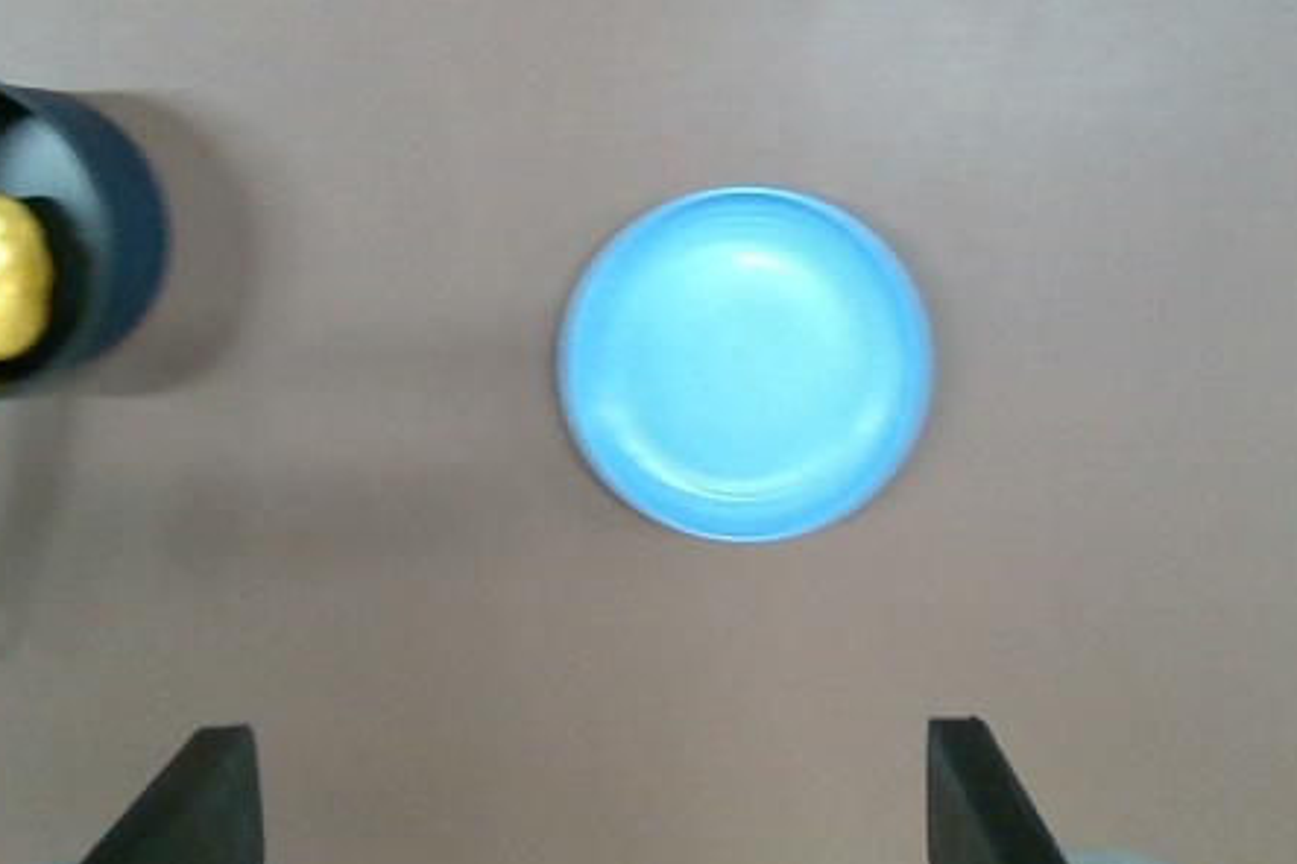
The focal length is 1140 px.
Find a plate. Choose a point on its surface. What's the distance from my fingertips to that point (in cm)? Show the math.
Where the fingertips would meet: at (593, 739), depth: about 16.4 cm
Plate: at (742, 349), depth: about 63.4 cm
Ahead = object depth - fingertip depth = 63.4 - 16.4 = 47.0 cm
Right of the fingertips: about 5.2 cm
Down from the fingertips: about -4.7 cm
Straight-line distance = sqrt(ahead^2 + right^2 + down^2) = sqrt(47.0^2 + 5.2^2 + (-4.7)^2) = 47.5 cm
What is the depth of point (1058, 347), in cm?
63.6
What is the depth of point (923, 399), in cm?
61.7
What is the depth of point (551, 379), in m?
0.650
